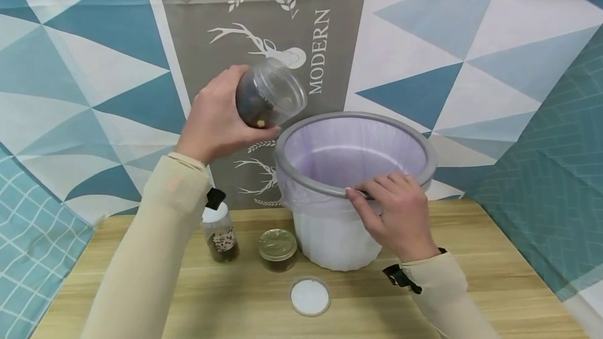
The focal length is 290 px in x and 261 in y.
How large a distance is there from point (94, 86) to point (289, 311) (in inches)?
22.67

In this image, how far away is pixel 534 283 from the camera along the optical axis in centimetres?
60.3

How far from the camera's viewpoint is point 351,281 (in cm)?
60.1

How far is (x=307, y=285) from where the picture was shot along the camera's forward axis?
58.2 cm

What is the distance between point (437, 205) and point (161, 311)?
2.349ft

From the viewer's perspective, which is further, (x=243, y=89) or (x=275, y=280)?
(x=275, y=280)

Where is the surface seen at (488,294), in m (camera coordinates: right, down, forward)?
(0.368, 0.276, 0.591)

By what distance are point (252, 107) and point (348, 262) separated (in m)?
0.399

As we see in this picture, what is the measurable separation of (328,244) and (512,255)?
426 mm

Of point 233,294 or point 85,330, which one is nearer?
point 85,330

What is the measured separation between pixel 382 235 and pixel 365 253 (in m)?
0.210

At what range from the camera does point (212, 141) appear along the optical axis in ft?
1.063

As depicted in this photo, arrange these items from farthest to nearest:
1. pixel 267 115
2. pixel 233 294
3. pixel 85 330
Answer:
pixel 233 294 > pixel 267 115 > pixel 85 330

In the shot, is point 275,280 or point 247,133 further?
point 275,280

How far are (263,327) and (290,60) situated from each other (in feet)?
1.733

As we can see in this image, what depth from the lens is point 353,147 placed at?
61.9 cm

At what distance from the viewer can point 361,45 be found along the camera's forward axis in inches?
20.01

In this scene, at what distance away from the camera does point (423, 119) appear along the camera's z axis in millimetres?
600

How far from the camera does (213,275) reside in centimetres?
58.7

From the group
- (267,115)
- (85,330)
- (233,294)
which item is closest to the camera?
(85,330)

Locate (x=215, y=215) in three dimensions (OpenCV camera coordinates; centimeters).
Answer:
(-16.1, 9.5, 52.1)

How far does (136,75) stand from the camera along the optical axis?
0.464 meters

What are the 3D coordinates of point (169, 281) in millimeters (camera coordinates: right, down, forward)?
(-143, 135, 296)
